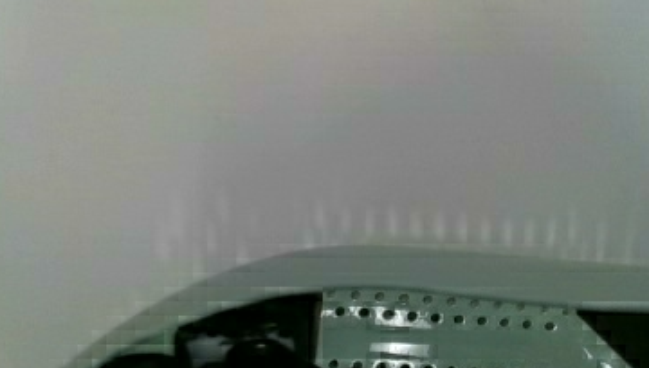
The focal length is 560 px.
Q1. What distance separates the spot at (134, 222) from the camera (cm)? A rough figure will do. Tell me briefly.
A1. Depth: 22cm.

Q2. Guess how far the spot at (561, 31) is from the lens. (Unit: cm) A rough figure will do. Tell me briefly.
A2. 22cm or so.

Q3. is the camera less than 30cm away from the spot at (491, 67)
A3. Yes.

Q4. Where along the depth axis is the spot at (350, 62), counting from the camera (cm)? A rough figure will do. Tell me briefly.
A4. Somewhere near 22cm.

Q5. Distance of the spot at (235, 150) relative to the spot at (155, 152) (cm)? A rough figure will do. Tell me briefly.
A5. Close to 3cm.

